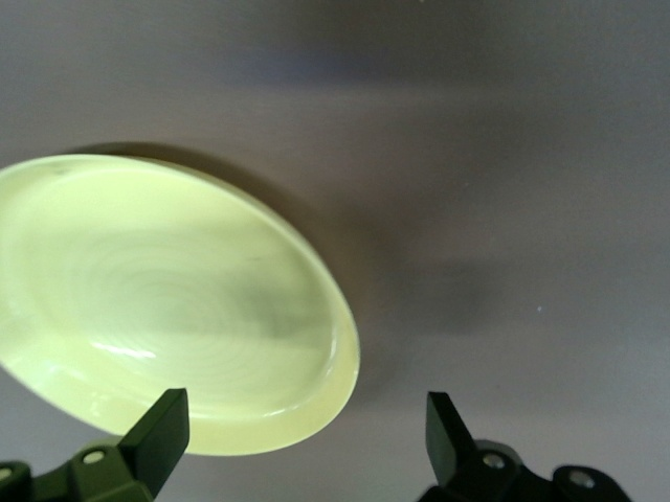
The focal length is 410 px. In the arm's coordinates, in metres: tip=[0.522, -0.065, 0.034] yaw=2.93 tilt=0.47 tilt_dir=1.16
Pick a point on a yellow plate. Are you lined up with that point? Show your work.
Yellow plate: at (152, 279)
Spot straight below the gripper: (321, 337)
Offset right in the picture ~ -0.079 m
Offset up in the picture ~ 0.028 m
Picture right, in the arm's axes = (cos(yaw), sin(yaw)) = (cos(2.93), sin(2.93)) = (-0.978, 0.210)
Picture up, in the arm's axes = (-sin(yaw), cos(yaw)) = (-0.210, -0.978)
Move = offset right * picture right + offset up * picture up = -0.079 * (-0.978, 0.210) + 0.028 * (-0.210, -0.978) = (0.071, -0.044) m
Goal = tip + move = (0.522, -0.065) + (0.071, -0.044) = (0.593, -0.109) m
Length of the move = sqrt(0.071**2 + (-0.044)**2) = 0.084 m
Lined up (within 0.02 m)? 0.084 >= 0.02, so no
